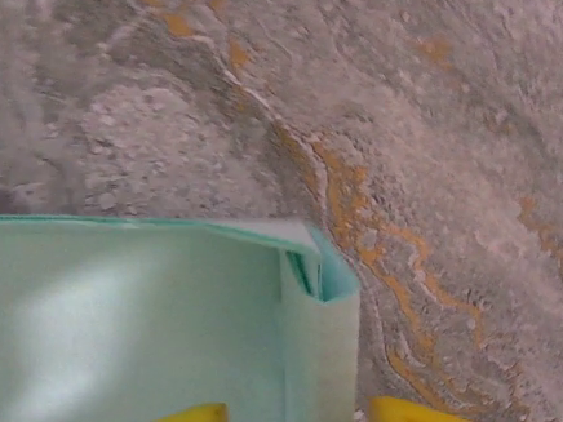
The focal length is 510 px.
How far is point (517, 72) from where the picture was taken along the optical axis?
0.420 feet

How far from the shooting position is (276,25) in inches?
4.80

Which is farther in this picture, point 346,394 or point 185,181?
point 185,181

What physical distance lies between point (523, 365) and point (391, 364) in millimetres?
38

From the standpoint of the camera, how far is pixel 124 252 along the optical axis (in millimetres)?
118

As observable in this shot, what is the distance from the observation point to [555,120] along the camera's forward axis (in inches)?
5.12

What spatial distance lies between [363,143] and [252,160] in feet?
0.092

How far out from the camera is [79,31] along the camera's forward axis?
11.9 centimetres

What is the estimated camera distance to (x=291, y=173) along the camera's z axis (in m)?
0.126

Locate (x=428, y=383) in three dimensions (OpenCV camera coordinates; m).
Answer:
(0.040, 0.047, 0.135)

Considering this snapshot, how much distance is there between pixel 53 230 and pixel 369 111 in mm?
81

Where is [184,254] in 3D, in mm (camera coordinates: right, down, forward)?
(-23, 10, 119)

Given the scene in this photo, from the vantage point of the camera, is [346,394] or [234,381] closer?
[346,394]

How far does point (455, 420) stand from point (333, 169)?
0.067 m

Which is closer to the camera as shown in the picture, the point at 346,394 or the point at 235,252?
the point at 346,394

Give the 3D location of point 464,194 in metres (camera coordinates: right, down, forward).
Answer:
(0.047, -0.004, 0.130)

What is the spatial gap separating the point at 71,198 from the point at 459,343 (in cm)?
10.7

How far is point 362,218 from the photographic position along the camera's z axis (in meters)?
0.129

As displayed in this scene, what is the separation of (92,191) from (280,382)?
66mm

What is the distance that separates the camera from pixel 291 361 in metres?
0.116

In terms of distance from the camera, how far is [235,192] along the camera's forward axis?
125 millimetres
